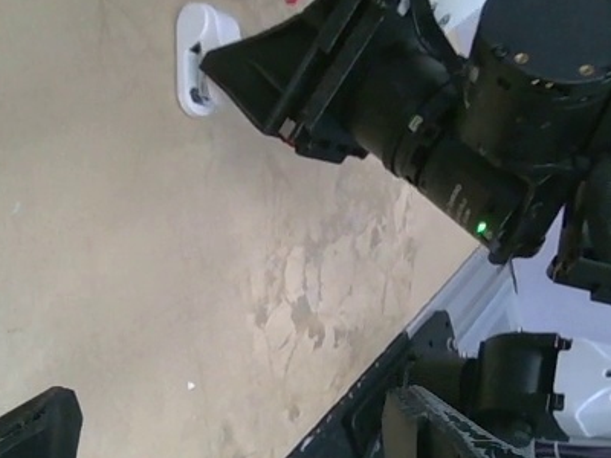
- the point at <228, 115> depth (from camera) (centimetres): 45
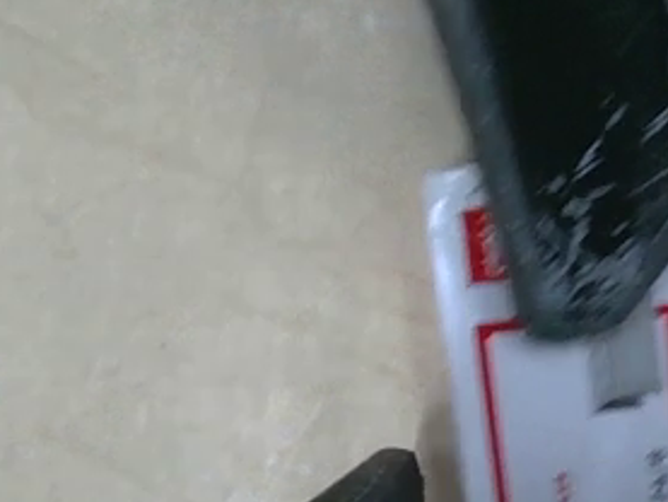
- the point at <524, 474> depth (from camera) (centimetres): 14
